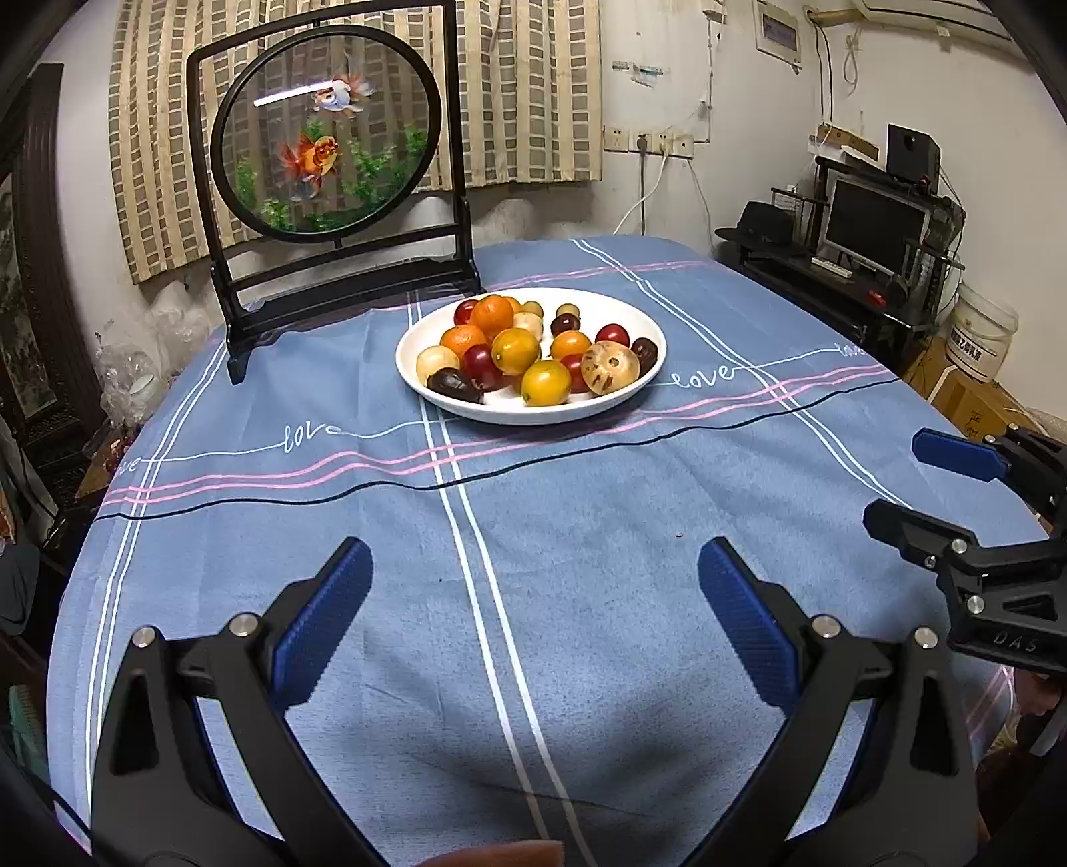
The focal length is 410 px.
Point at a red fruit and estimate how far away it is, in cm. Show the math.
Pixel: (487, 377)
Edges: (470, 347), (492, 390)
Apparent span = sqrt((492 - 470)^2 + (390 - 347)^2) = 48 px
Physical span ≈ 4.1 cm
Depth = focal length * physical span / apparent span = 410 * 4.1 / 48 = 35.0 cm
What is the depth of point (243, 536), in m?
0.232
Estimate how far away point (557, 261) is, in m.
0.621
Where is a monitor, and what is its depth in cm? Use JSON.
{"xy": [853, 233], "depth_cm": 104.5}
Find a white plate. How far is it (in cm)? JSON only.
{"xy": [601, 308], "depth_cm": 45.0}
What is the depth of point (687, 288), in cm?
53.0
